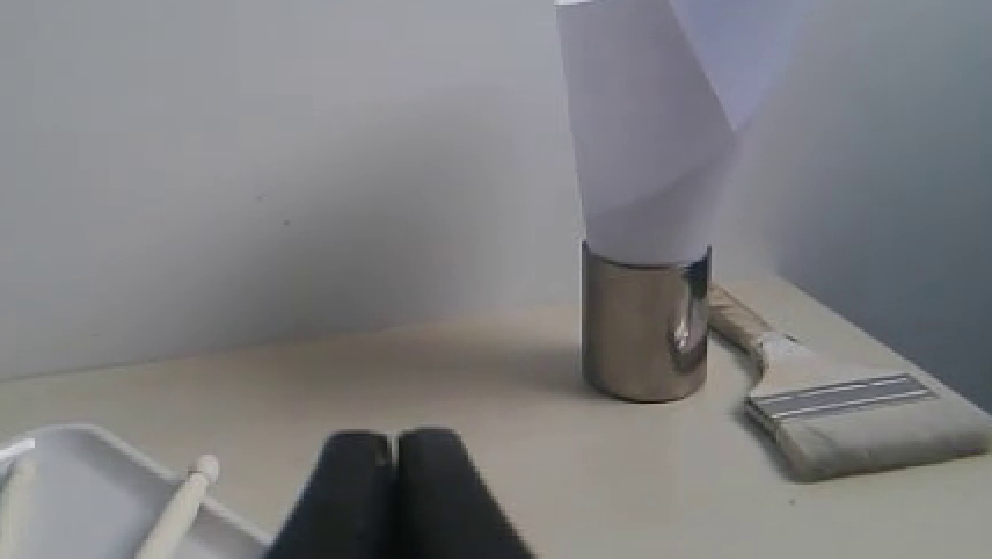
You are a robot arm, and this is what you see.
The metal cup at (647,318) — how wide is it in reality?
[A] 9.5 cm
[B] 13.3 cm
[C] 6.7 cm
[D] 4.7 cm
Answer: C
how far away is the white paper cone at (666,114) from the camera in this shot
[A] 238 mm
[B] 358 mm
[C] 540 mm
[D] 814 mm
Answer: C
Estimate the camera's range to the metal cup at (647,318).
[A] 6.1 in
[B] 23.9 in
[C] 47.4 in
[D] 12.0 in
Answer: B
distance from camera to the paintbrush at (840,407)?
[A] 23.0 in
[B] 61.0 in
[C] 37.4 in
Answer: A
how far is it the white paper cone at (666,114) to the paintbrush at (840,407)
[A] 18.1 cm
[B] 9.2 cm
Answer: A
